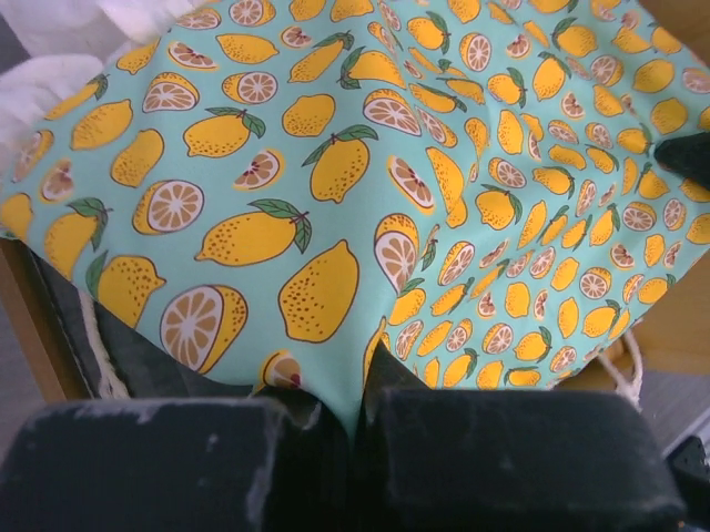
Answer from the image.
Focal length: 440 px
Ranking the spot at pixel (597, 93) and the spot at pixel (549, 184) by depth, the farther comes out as the spot at pixel (597, 93).
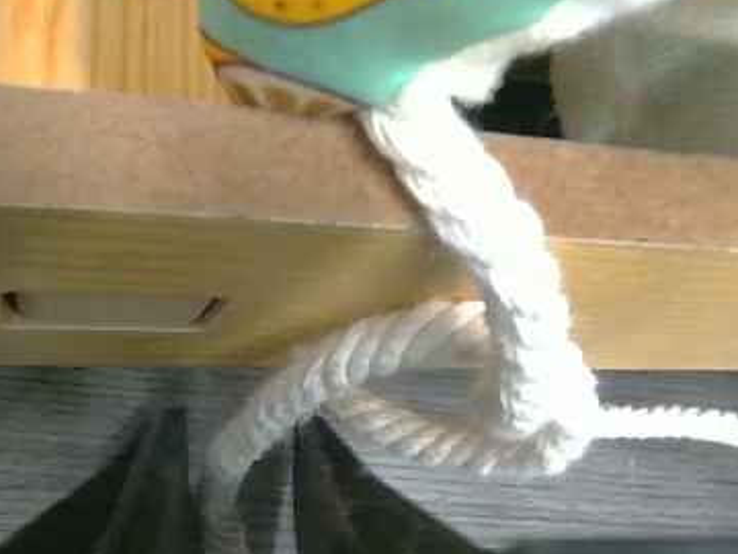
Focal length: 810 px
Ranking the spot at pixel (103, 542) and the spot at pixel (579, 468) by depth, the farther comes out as the spot at pixel (579, 468).
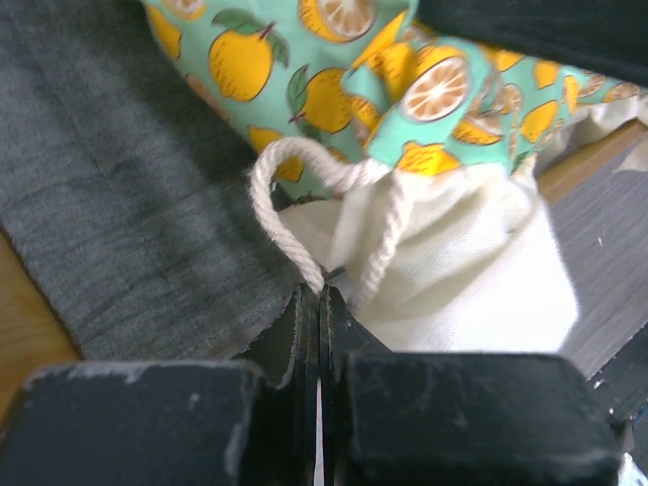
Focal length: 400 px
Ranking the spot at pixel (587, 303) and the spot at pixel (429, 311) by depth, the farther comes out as the spot at pixel (587, 303).
